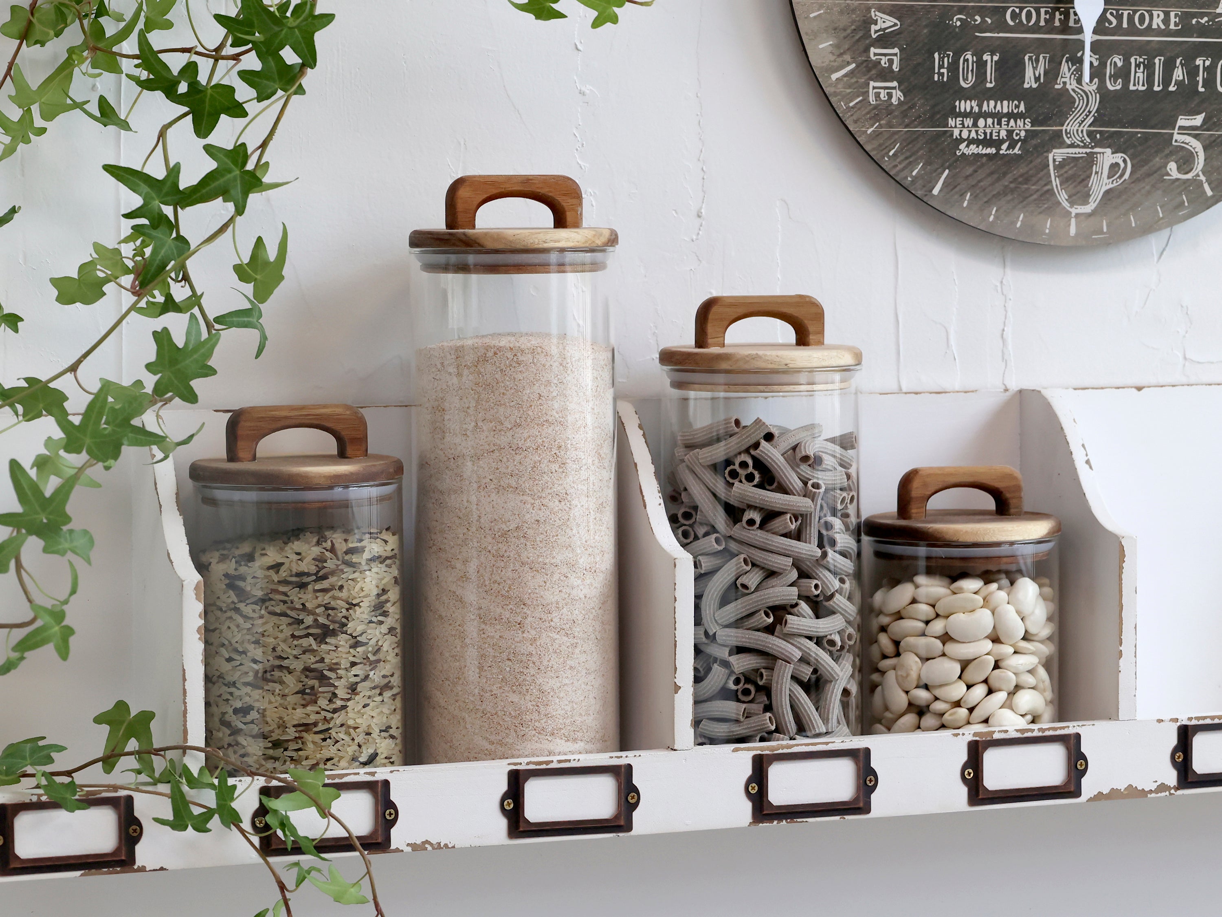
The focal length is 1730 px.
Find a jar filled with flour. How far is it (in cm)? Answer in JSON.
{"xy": [513, 478], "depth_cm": 85.2}
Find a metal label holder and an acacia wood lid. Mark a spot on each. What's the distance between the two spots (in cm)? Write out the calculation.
Metal label holder: at (340, 843), depth ≈ 83.0 cm
Acacia wood lid: at (296, 466), depth ≈ 84.7 cm
Gap across the image ≈ 18.2 cm
Depth gap = 84.7 - 83.0 = 1.7 cm
Distance = √(gap across the image² + depth gap²) = √(18.2² + 1.7²) = 18.3 cm
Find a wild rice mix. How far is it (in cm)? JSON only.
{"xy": [306, 648], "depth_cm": 83.9}
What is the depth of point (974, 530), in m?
0.903
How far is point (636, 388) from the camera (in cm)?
99.9
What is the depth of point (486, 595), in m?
0.858
